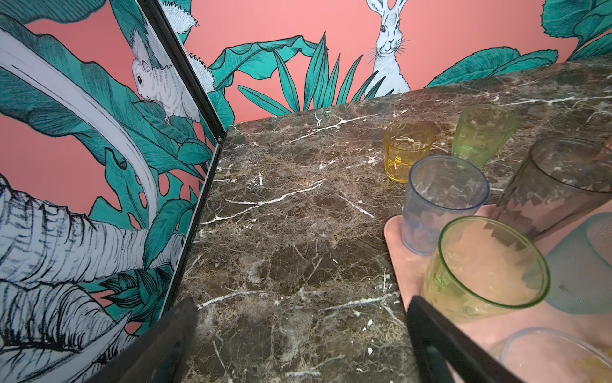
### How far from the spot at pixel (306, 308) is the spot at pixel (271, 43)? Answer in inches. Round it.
Somewhere around 22in.

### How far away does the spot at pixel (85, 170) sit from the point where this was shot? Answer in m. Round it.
I'd say 0.32m.

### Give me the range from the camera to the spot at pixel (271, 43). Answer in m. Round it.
Somewhere near 0.55m.

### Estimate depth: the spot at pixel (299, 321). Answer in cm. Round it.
About 33cm from the camera.

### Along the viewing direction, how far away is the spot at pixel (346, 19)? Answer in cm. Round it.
Close to 52cm.

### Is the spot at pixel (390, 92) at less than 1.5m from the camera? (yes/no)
Yes

